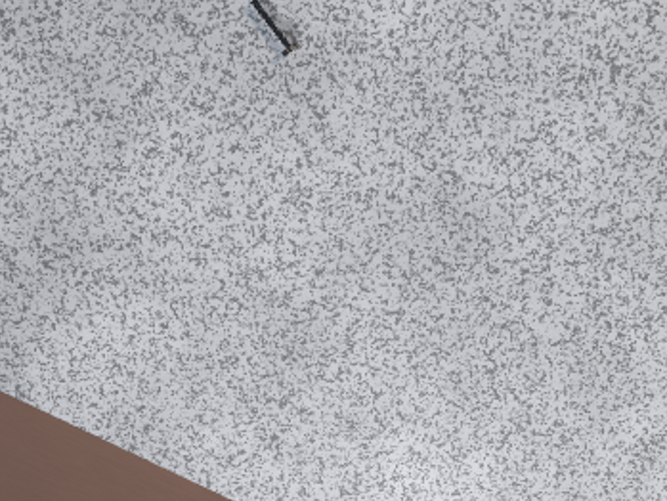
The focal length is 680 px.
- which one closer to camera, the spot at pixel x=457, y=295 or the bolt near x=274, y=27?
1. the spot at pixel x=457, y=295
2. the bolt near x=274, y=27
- 2
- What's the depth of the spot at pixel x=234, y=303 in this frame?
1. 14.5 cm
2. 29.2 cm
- 2
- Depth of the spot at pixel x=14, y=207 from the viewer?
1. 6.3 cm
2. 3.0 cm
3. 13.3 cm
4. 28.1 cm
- 4
